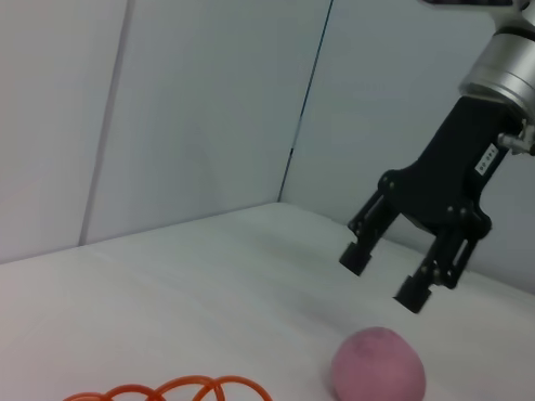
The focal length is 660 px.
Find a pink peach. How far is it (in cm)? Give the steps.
Pixel: (378, 366)
Opposite edges: (331, 364), (421, 364)
Span in pixels = 421 - 331 = 90 px
Physical span ≈ 6.0 cm
Depth = focal length · physical span / span in pixels = 660 · 6.0 / 90 = 44.0 cm
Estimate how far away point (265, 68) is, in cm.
80.7
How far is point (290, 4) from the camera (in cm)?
80.8
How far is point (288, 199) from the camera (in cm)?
96.4
